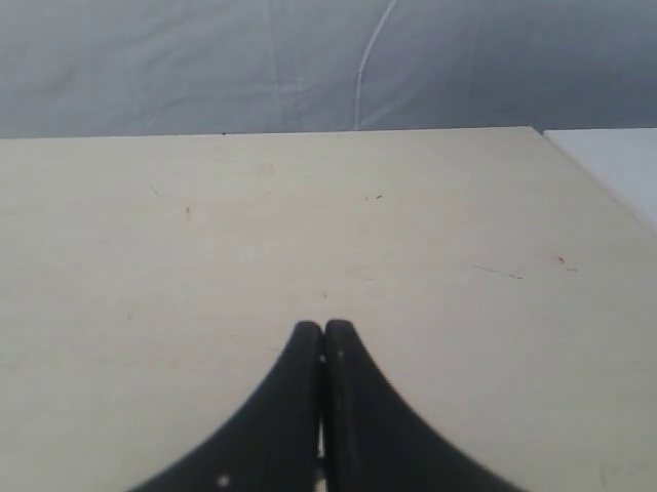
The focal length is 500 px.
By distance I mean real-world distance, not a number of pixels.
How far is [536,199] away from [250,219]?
31.1 cm

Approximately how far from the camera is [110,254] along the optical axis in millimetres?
454

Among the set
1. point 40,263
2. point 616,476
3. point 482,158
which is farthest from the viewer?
point 482,158

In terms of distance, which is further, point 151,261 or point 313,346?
point 151,261

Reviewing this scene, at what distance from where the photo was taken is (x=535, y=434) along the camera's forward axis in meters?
0.317

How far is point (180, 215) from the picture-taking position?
0.511m

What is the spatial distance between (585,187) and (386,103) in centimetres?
32.0

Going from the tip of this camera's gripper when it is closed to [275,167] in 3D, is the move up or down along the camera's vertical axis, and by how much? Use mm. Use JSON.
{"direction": "up", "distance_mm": 101}

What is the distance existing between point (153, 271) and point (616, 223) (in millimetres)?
455

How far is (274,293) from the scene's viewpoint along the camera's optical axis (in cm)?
41.8

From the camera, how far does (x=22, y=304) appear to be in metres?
0.399

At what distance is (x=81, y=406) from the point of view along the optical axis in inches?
12.77

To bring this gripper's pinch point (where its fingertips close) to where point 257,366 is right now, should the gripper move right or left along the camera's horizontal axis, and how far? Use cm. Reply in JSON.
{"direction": "left", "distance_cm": 4.8}

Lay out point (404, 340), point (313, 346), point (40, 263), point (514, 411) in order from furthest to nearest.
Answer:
point (40, 263), point (404, 340), point (514, 411), point (313, 346)

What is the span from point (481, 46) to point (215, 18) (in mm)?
387

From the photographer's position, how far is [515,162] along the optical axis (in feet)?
2.072

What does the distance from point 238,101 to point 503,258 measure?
1.547ft

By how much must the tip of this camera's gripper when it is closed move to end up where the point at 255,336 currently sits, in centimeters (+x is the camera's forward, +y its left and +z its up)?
(25.7, 5.3, -5.1)

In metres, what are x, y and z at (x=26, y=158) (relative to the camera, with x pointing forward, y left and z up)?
(0.603, 0.355, 0.079)

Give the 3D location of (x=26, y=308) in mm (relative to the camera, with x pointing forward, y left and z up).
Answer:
(396, 233, -64)

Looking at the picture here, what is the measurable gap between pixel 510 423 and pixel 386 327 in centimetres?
10.8

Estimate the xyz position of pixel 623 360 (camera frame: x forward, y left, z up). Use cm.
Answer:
(37.0, -21.5, -9.8)

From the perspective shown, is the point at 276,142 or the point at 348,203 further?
the point at 276,142

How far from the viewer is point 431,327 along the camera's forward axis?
1.281 feet

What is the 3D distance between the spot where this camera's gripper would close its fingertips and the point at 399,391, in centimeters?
23.9

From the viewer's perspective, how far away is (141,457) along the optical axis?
297mm
